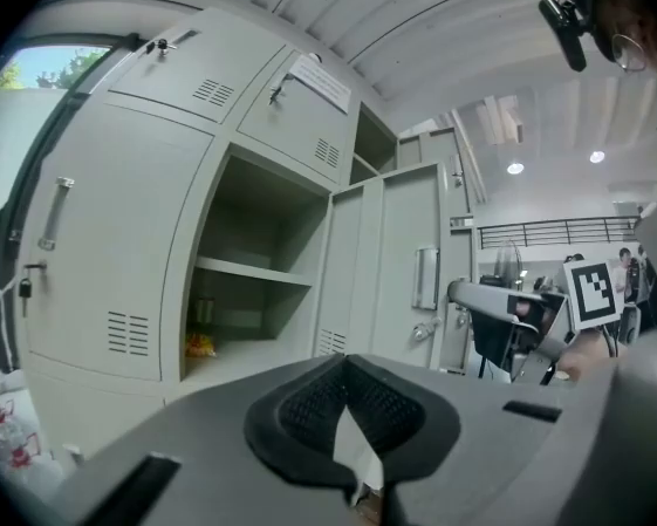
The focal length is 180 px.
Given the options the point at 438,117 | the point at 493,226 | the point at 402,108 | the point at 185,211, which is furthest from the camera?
the point at 493,226

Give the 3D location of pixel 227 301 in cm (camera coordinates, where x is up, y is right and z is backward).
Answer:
(-13.7, -36.7, -59.5)

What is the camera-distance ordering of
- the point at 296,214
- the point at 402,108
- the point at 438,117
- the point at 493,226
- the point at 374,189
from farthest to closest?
the point at 493,226 → the point at 438,117 → the point at 402,108 → the point at 296,214 → the point at 374,189

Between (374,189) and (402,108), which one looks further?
(402,108)

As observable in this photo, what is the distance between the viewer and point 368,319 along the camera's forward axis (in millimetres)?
285

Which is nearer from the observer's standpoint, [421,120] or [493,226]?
[421,120]

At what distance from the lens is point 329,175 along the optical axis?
1.347 ft

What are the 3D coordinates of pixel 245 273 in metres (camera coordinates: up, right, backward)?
(-0.020, -0.163, -0.332)

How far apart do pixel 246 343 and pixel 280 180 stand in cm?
44.1

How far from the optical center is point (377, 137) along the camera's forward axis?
0.670 meters

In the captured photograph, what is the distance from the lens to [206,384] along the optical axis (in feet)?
0.726

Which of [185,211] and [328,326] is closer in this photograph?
[185,211]

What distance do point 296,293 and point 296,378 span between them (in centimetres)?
42.0

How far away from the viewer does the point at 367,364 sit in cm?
8.8

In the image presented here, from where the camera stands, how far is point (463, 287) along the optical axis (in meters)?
0.160

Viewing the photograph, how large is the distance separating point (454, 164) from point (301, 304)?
0.689 m

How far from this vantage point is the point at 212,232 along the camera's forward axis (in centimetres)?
56.0

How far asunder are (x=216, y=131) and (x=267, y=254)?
1.551 feet

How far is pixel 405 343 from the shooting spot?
0.777ft

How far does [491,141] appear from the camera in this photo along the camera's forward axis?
2.815m

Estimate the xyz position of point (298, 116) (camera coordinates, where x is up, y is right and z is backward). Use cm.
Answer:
(35.4, -8.0, -35.9)

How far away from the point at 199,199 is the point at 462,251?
62.6cm

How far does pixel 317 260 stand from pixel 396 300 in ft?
0.766
